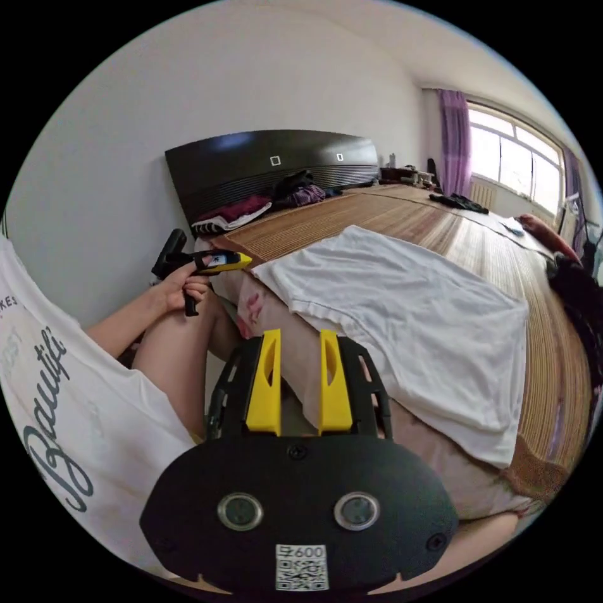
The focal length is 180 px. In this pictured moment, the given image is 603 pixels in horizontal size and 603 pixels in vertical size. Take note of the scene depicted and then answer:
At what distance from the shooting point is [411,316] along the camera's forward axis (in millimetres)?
399

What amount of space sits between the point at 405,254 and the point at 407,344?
39.2 cm

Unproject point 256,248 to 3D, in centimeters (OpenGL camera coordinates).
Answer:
(-22.5, 26.8, -86.4)

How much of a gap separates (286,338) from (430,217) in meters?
1.278

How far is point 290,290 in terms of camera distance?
1.761 ft

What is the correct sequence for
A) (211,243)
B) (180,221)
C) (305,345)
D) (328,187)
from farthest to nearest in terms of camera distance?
(328,187)
(180,221)
(211,243)
(305,345)

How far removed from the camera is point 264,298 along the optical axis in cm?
59.0

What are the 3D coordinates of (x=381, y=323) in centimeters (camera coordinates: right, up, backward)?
(19.1, -5.0, -40.1)

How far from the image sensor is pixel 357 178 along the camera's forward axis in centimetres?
252.3

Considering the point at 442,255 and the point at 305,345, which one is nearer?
the point at 305,345

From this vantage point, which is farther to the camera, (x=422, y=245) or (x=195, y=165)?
(x=195, y=165)

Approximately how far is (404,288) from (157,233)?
7.260ft

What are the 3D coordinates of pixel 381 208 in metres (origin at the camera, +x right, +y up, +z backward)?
(0.609, 0.713, -1.188)

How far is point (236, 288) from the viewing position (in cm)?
76.6

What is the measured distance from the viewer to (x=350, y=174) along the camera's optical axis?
2.401m

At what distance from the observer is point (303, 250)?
0.715 metres

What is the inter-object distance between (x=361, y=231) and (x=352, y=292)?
48.1 centimetres

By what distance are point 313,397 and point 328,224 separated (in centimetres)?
92.0

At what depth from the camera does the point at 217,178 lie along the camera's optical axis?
147.4cm

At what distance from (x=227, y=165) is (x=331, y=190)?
1137 millimetres

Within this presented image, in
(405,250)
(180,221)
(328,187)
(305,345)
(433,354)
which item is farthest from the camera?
(328,187)

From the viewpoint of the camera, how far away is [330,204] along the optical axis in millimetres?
1408

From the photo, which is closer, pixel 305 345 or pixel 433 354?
pixel 433 354
